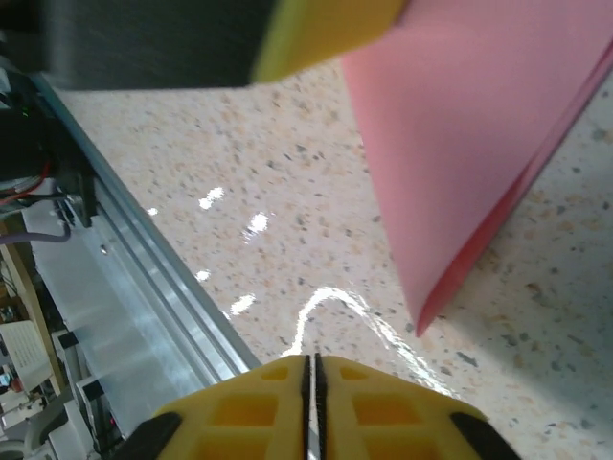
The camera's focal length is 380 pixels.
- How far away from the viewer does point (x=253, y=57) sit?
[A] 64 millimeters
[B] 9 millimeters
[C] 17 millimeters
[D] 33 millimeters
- [A] 64 millimeters
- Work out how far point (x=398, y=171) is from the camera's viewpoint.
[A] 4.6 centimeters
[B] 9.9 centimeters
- [B] 9.9 centimeters
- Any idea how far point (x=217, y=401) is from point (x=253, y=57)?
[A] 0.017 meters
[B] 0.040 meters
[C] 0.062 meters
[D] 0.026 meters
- [C] 0.062 meters
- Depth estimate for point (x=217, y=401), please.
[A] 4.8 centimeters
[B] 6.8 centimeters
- [B] 6.8 centimeters
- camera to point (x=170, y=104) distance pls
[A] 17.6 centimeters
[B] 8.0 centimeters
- [A] 17.6 centimeters
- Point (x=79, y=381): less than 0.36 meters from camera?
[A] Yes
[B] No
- [B] No
